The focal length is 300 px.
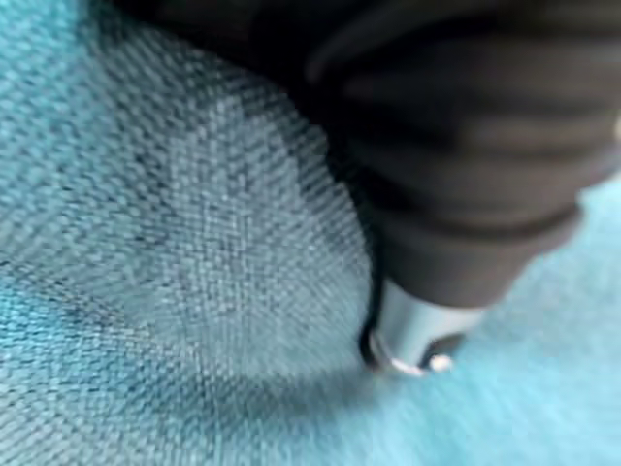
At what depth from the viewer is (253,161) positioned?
0.070m

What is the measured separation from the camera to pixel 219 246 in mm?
73

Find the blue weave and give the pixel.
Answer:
(146, 292)

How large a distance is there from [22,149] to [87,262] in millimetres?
26

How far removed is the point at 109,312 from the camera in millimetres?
77

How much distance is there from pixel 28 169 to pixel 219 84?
0.044m

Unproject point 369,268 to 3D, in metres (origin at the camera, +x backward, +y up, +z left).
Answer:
(-0.081, -0.005, -0.013)

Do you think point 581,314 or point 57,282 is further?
point 581,314

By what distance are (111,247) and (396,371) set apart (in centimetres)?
7.8

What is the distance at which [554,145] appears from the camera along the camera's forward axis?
44 mm

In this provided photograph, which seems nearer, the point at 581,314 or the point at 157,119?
the point at 157,119

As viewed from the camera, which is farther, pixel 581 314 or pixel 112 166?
pixel 581 314

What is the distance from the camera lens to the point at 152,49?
0.061 m

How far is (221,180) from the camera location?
0.069m

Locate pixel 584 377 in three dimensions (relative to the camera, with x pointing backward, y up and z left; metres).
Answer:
(-0.094, -0.039, -0.082)

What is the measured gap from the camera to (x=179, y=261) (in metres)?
0.073

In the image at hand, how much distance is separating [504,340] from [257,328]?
0.073 metres

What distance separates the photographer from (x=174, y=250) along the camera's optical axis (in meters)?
0.072
